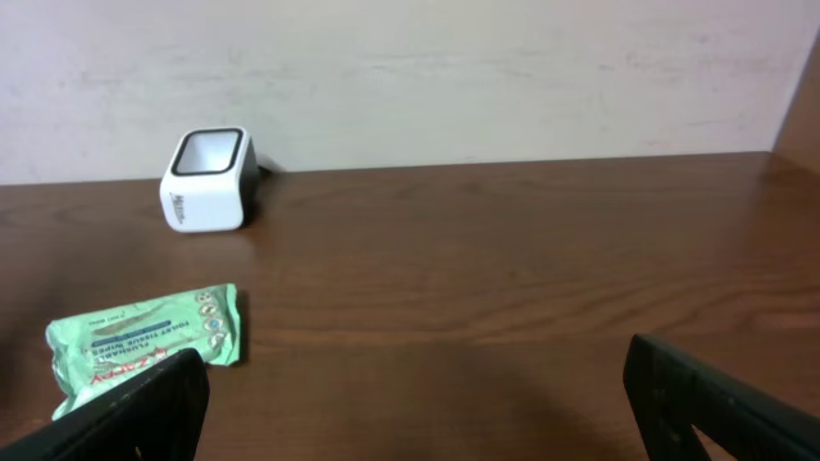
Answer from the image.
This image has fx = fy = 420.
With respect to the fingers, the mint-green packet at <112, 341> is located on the left.
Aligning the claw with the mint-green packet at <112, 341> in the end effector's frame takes 0.206 m to the left and 0.119 m down.
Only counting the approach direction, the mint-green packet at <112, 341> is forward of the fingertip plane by 0.155 m.
